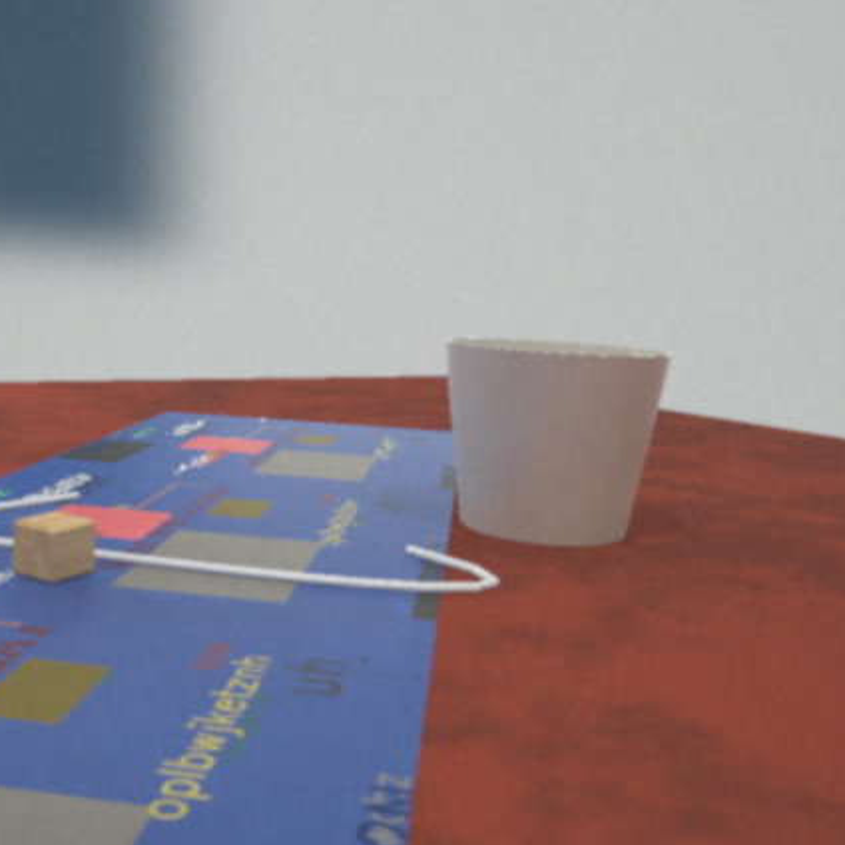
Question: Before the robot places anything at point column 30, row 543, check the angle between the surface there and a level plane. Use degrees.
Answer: 90 deg

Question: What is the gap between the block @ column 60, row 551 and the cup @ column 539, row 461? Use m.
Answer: 0.171 metres

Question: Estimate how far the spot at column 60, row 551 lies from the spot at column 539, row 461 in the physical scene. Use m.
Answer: 0.199 metres

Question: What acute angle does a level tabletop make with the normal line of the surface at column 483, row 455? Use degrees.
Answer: 9 deg

